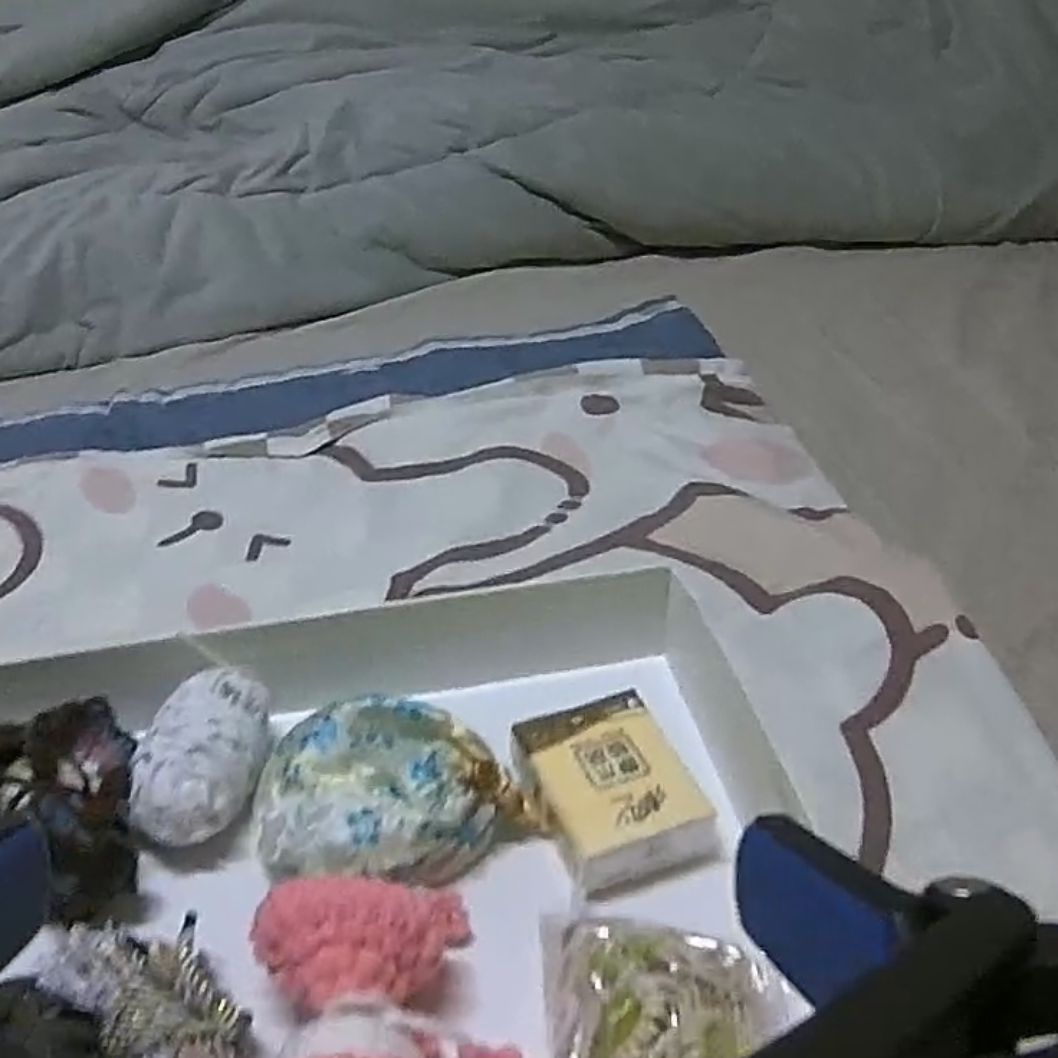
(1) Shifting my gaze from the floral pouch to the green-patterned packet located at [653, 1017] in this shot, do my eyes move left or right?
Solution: Right
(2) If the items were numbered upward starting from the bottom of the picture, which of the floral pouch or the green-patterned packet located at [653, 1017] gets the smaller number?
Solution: The green-patterned packet
